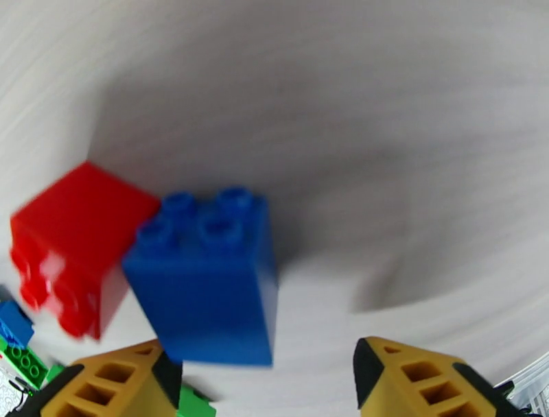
> how should u move the fingers to reach the blue brick at <199, 264> (side, height, depth)
Give it in centimetres. Reply in plain English.
1.7 cm to the left, 5.0 cm up and 1.3 cm back from the fingertips.
